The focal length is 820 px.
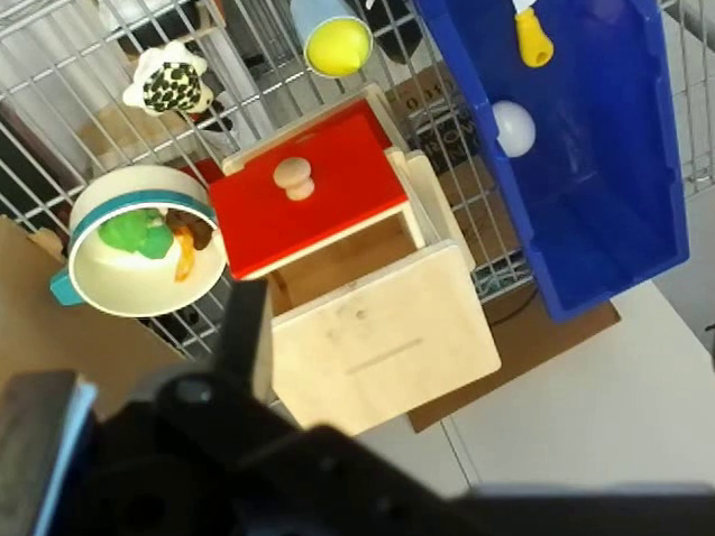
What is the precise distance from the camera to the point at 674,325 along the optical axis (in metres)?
1.482

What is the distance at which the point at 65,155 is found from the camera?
1070 mm

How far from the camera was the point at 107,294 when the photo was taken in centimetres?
66.9

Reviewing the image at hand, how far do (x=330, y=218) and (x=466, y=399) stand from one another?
1.127m

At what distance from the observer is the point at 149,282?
2.265 feet

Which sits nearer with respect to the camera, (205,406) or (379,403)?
(205,406)

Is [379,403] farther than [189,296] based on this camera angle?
No

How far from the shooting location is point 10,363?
628 millimetres

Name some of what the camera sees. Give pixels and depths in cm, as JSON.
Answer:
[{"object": "blue plastic bin", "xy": [601, 210], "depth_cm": 76.6}, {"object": "red-fronted wooden drawer", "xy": [324, 210], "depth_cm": 49.1}]

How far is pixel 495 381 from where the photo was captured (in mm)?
1537

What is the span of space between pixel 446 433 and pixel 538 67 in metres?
0.977

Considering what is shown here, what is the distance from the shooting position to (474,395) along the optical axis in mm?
1554

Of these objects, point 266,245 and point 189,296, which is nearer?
point 266,245

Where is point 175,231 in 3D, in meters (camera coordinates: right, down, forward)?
(-0.154, -0.031, 0.692)

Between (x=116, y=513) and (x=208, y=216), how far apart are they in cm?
54.5

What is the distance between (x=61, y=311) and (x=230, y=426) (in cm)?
62.3

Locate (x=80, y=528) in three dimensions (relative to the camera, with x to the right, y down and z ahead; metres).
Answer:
(-0.036, 0.034, 0.108)

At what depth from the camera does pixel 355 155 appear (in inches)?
20.15
